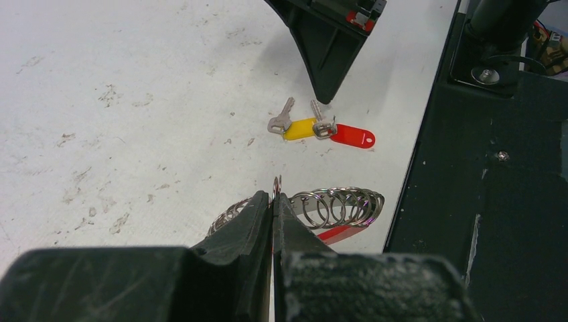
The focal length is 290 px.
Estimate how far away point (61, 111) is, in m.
0.341
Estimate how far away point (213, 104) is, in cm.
33.5
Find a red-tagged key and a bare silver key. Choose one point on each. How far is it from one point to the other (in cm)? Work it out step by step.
Red-tagged key: pixel (353, 137), depth: about 30.2 cm
Bare silver key: pixel (280, 122), depth: about 31.4 cm
Difference in the image plane: about 7.8 cm
Depth difference = 31.4 - 30.2 = 1.2 cm
Total distance = sqrt(difference in the image plane^2 + depth difference^2) = sqrt(7.8^2 + 1.2^2) = 7.9 cm
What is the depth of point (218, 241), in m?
0.082
